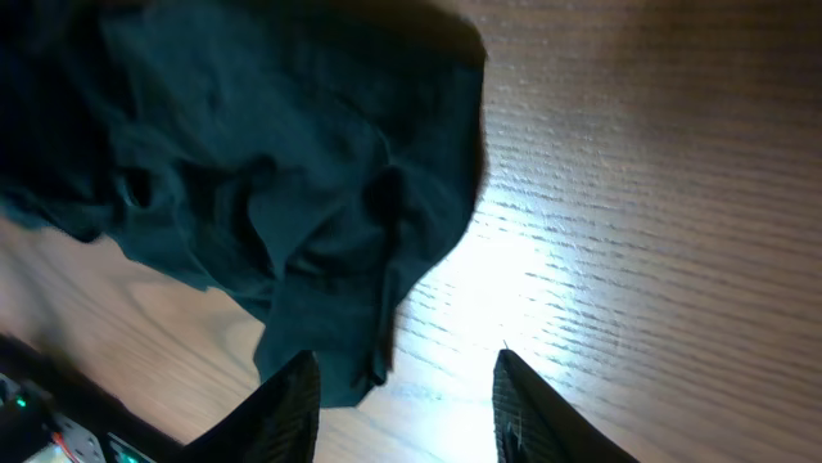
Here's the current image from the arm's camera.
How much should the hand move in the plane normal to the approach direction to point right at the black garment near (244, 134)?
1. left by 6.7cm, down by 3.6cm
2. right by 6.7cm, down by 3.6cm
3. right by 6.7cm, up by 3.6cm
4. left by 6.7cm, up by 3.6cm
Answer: 4. left by 6.7cm, up by 3.6cm
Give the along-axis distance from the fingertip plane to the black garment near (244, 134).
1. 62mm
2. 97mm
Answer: 2. 97mm
